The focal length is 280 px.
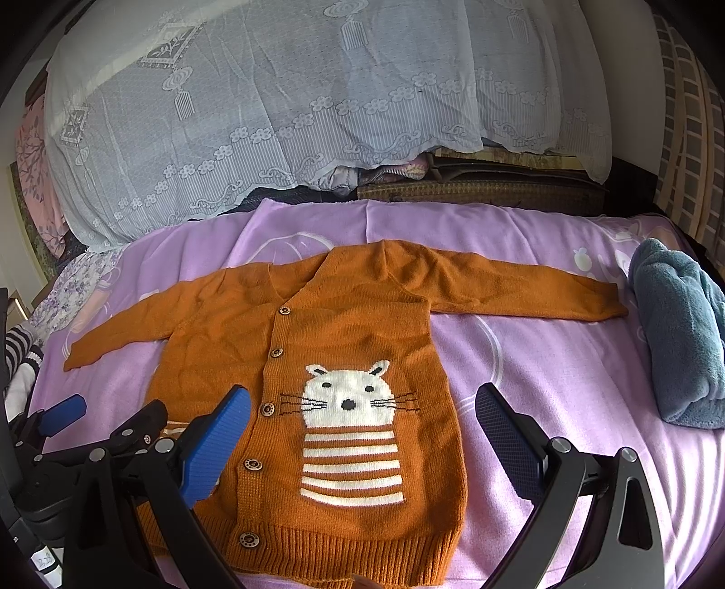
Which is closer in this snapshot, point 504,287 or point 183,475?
point 183,475

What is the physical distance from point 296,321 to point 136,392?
0.22m

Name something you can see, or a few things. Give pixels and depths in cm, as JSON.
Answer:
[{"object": "white cat motif", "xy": [346, 398], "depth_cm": 20.8}]

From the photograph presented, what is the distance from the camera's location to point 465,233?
1.217 ft

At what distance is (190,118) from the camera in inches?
18.71

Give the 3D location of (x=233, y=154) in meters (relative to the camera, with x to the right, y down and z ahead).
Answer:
(-0.328, -0.379, 0.560)

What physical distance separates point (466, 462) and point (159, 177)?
0.89 metres

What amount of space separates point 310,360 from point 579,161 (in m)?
0.78

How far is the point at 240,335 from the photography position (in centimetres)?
28.4

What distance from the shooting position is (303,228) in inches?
17.79

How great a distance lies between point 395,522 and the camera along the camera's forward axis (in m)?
0.13

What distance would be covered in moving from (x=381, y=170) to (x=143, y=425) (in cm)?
62.7

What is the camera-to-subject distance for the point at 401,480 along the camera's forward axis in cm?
15.4

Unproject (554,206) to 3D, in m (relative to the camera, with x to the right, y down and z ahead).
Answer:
(0.493, -0.262, 0.572)

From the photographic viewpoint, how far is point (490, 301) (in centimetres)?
28.0

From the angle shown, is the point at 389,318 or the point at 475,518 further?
the point at 389,318

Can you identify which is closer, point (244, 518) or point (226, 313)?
point (244, 518)

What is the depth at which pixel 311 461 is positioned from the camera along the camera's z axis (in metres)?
0.17
